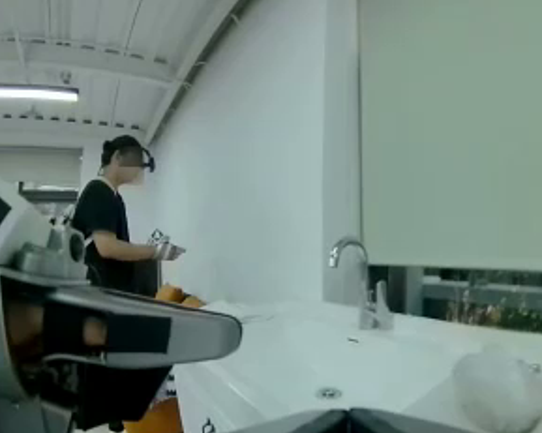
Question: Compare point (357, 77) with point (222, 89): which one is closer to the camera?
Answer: Point (357, 77) is closest.

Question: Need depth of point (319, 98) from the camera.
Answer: Approximately 107 cm.

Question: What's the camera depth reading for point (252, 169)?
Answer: It's 149 cm away.

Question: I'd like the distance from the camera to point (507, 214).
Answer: It's roughly 59 cm from the lens.

